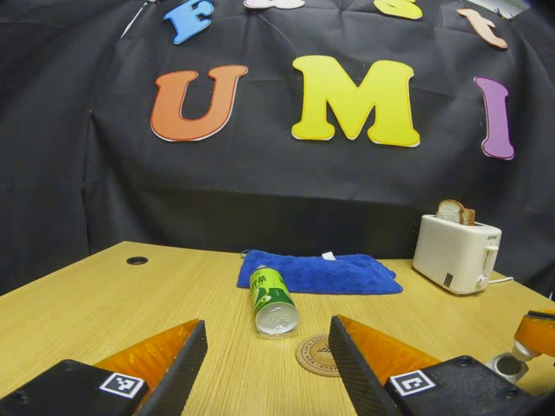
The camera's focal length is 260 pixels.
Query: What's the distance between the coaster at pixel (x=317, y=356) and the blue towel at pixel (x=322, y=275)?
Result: 9.3 in
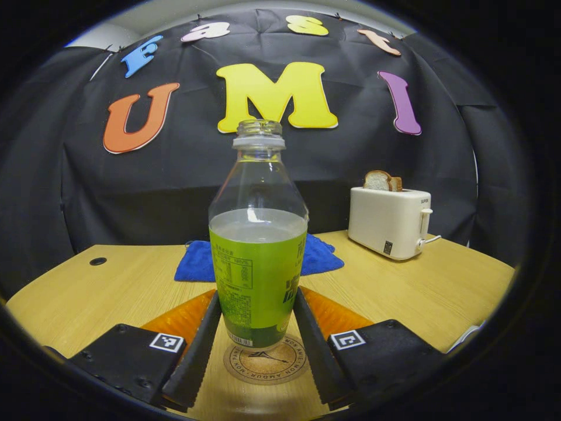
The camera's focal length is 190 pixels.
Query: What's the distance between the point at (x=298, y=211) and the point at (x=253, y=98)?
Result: 17.7 in
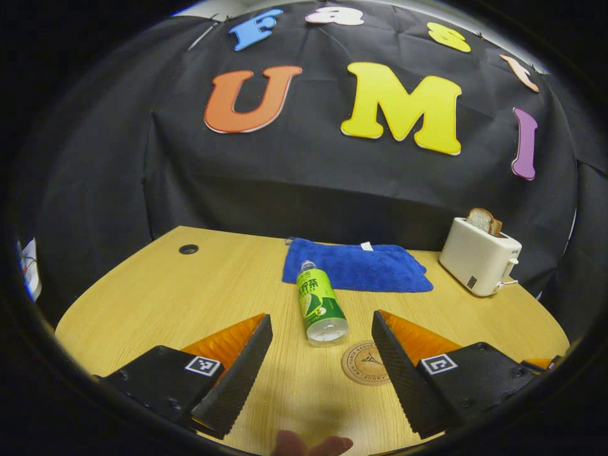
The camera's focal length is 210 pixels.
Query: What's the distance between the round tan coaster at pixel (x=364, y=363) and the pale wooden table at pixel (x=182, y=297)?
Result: 12.0 in
